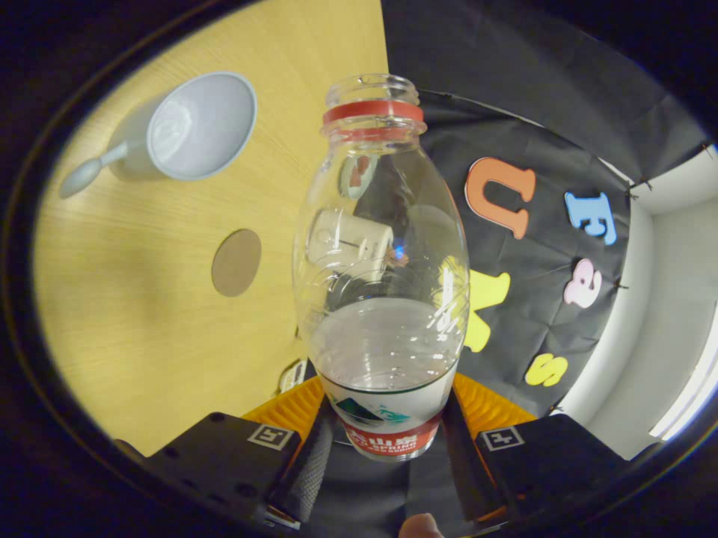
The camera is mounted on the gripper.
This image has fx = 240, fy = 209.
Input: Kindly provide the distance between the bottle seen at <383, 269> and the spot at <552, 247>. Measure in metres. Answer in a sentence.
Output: The spot at <552, 247> lies at a distance from the bottle seen at <383, 269> of about 1.12 m.
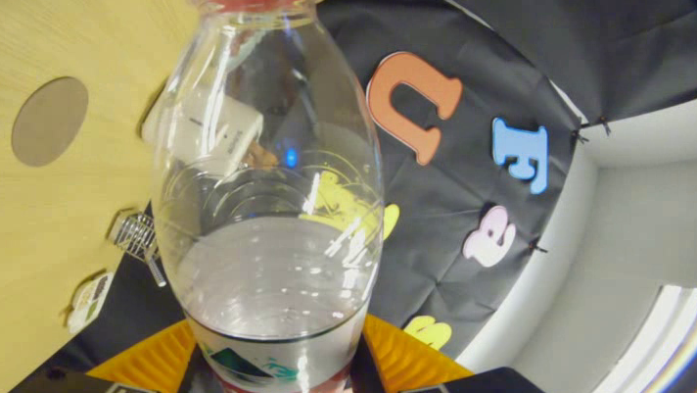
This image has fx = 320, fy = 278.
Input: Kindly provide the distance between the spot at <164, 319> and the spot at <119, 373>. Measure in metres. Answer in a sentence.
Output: The spot at <119, 373> lies at a distance from the spot at <164, 319> of about 0.91 m.
